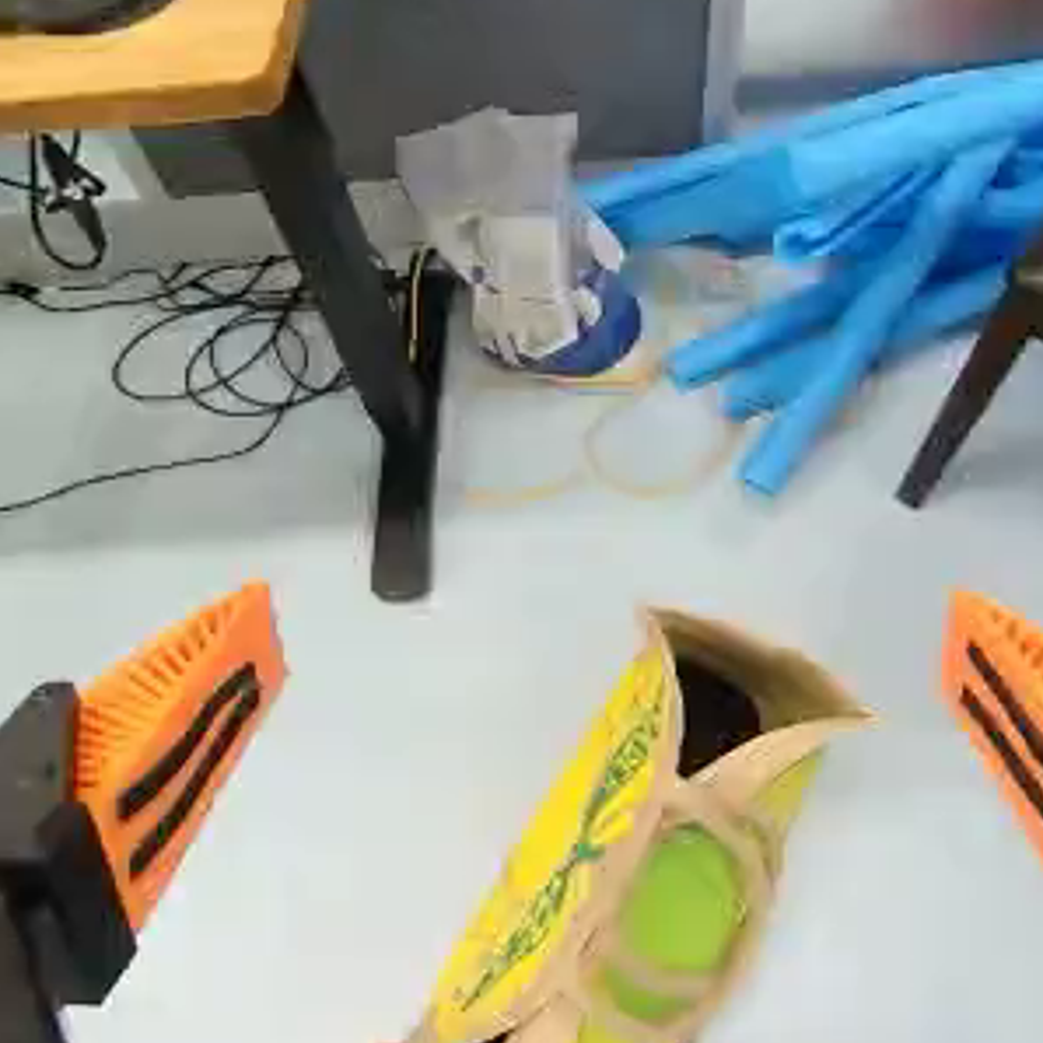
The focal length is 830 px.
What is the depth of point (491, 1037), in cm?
58.9
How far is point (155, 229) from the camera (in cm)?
131.4
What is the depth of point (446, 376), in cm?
123.7
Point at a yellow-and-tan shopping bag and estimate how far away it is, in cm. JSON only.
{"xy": [565, 883], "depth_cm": 64.8}
